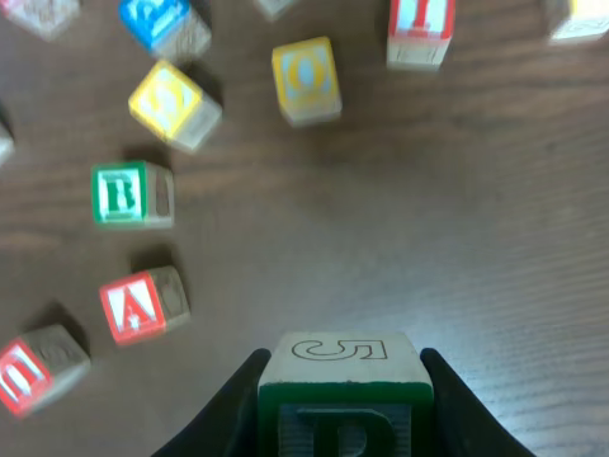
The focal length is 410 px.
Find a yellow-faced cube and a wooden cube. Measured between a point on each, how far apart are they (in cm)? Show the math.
Yellow-faced cube: pixel (310, 100), depth: about 20.6 cm
Wooden cube: pixel (347, 397), depth: about 6.8 cm
Gap in the image plane: about 9.3 cm
Depth gap = 20.6 - 6.8 = 13.8 cm
Total distance = sqrt(gap in the image plane^2 + depth gap^2) = sqrt(9.3^2 + 13.8^2) = 16.6 cm
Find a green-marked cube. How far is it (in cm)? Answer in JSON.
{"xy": [132, 185], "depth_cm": 21.2}
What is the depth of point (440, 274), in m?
0.23
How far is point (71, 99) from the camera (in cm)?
24.7
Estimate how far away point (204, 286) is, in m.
0.24
